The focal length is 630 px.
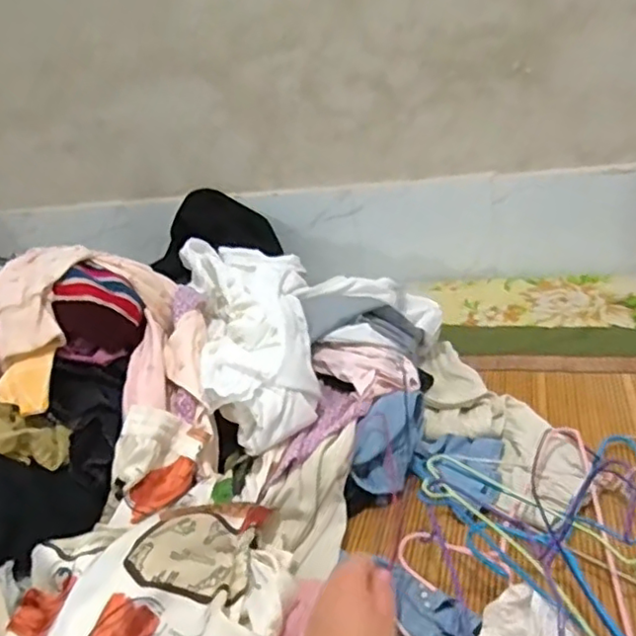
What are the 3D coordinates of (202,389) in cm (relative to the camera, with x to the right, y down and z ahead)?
(-14.4, 8.9, 78.2)

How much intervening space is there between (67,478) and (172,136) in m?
1.05

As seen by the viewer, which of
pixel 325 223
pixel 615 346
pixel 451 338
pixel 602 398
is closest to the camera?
pixel 602 398

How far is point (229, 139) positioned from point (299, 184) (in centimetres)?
20.2

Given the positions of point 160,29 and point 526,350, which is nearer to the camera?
point 526,350

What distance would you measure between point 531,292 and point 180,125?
0.91 meters

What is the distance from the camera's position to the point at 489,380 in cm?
100.3

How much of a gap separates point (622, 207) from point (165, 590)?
1.14m

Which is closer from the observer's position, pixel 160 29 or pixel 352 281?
pixel 352 281

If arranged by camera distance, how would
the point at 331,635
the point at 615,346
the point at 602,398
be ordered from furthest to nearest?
1. the point at 615,346
2. the point at 602,398
3. the point at 331,635

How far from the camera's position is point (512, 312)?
4.102 ft

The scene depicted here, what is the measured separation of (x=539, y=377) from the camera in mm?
992

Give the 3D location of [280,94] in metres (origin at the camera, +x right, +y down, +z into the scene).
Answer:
(-0.082, -0.496, 1.390)

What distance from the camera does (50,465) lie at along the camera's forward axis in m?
0.70

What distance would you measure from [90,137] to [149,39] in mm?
331

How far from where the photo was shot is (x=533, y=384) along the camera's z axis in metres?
0.98

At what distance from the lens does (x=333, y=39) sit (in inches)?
50.90

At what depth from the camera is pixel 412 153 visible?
1360 millimetres

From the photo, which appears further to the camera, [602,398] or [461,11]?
[461,11]

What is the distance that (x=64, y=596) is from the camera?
573 millimetres

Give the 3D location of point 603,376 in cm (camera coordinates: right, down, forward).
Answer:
(44.0, 9.0, 96.3)

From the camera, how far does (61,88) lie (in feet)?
5.08

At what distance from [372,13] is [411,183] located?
35.2 cm
